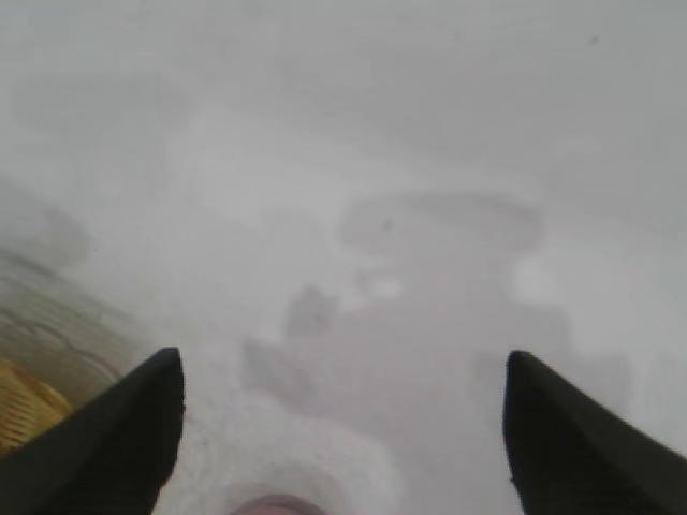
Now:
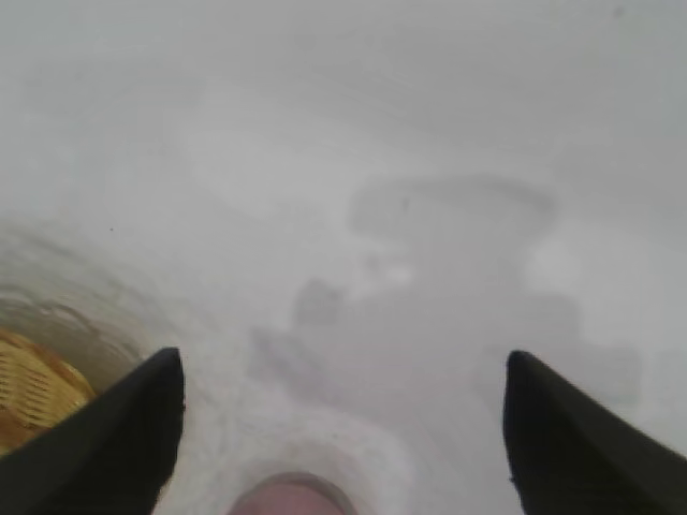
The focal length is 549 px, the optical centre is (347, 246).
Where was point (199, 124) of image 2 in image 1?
[183, 145]
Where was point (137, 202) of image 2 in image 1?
[121, 222]
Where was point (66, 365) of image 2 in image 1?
[46, 386]
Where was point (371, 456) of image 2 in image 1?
[355, 476]
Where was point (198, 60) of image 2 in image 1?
[183, 82]
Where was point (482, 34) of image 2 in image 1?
[462, 60]
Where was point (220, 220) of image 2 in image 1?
[204, 240]
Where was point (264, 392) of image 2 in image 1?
[247, 412]
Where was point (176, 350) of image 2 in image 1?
on the gripper
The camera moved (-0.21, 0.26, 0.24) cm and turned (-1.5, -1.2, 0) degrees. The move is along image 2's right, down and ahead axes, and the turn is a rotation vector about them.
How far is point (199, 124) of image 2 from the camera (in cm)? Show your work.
Same point in image 1: (183, 145)
Lens distortion: small
With the camera's turn undone = (183, 145) rotated by (1.5, 1.2, 0) degrees = (195, 131)
Shift in y = 131 − 124 = 7 px, too small to triangulate
Depth ≈ 25.3 cm
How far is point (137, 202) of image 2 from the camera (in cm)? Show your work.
Same point in image 1: (121, 222)
Lens distortion: small
With the camera's turn undone = (121, 222) rotated by (1.5, 1.2, 0) degrees = (134, 208)
Shift in y = 208 − 202 = 6 px, too small to triangulate
Depth ≈ 25.8 cm
